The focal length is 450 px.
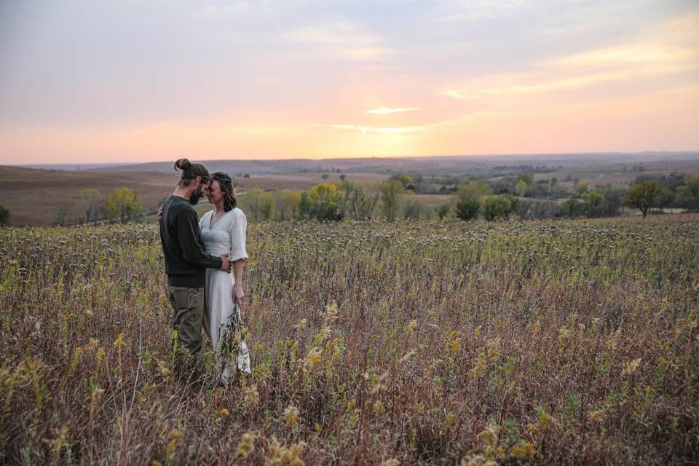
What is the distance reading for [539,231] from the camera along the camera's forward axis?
1597 cm

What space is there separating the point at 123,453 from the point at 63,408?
0.80 metres

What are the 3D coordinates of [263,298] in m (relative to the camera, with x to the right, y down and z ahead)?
(-1.42, 1.08, 7.41)

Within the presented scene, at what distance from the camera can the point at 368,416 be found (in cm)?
373

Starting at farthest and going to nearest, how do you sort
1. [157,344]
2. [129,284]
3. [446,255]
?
[446,255] → [129,284] → [157,344]

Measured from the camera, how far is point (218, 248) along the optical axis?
4.73 metres

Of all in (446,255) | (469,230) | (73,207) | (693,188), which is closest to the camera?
(446,255)

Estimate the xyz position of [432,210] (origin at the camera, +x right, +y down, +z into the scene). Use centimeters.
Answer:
(1021, -281, 5453)

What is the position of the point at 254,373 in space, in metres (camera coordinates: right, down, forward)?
(-0.90, 1.33, 4.21)

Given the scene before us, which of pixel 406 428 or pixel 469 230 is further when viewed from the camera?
pixel 469 230

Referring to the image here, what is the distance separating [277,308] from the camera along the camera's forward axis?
22.4 ft

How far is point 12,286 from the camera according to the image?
21.8ft

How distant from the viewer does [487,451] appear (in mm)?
2883

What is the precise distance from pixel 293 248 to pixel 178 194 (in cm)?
669

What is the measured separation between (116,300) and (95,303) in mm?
281

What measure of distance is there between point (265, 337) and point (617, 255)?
31.1ft

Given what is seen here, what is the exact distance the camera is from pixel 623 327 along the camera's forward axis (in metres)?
6.60

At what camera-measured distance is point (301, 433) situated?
3.85 m

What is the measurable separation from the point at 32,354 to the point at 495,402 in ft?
15.3

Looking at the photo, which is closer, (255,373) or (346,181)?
(255,373)

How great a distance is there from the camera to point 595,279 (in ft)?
29.2

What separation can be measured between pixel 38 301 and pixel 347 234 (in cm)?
900

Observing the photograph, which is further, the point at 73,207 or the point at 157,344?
the point at 73,207
